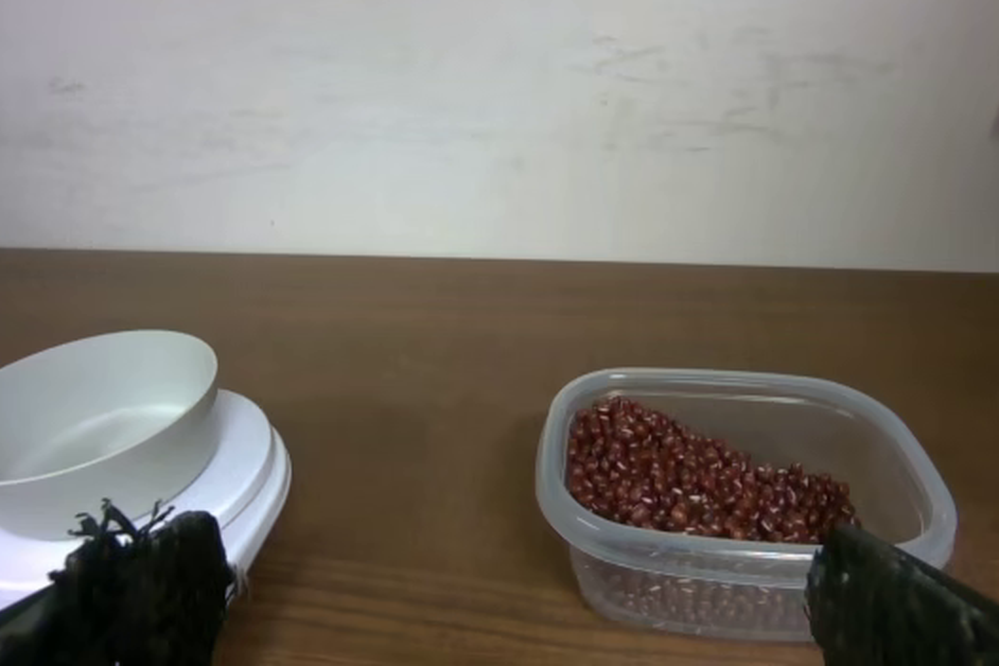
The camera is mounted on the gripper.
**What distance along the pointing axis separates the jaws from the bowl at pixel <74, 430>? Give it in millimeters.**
around 202 millimeters

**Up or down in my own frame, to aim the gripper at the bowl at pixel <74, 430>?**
down

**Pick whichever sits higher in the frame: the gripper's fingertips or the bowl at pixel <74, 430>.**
the bowl at pixel <74, 430>

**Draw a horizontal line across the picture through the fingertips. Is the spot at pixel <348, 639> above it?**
no

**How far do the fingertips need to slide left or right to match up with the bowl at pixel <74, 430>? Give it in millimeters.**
245 millimeters to the left

